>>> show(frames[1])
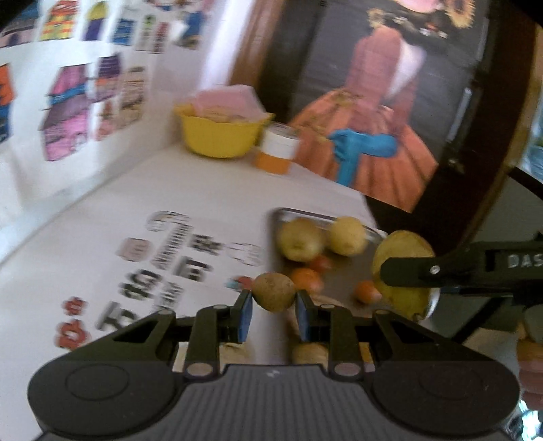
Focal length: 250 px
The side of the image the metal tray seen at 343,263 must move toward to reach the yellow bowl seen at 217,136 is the left.
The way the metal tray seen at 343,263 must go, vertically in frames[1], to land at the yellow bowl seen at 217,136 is up.
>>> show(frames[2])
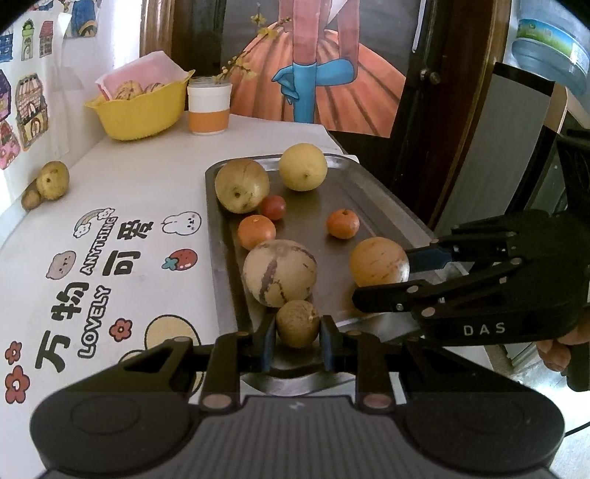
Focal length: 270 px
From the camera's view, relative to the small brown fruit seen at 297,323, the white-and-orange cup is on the left.
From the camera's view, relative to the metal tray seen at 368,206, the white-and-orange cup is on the left.
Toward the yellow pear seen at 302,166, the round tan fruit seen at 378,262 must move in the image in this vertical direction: up.
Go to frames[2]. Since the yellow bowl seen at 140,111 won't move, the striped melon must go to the left in the image to meet it.
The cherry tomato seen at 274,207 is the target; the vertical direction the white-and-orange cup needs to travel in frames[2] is down.
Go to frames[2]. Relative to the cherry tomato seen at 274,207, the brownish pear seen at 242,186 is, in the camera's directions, 2.9 cm left, 1.8 cm up and 1.5 cm back.
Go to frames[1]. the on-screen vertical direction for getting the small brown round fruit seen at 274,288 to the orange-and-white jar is up
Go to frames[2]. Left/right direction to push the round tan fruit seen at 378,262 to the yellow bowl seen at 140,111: left.
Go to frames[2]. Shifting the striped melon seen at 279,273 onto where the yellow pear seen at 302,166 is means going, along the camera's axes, 1.7 cm right, 10.6 cm up and 11.5 cm forward.
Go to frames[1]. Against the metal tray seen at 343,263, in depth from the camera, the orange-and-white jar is farther.
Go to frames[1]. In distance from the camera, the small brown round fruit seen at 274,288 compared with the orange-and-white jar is closer.
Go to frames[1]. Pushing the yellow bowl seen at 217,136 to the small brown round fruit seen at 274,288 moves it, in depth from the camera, closer
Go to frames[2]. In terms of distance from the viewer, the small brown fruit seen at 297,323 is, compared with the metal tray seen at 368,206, closer.
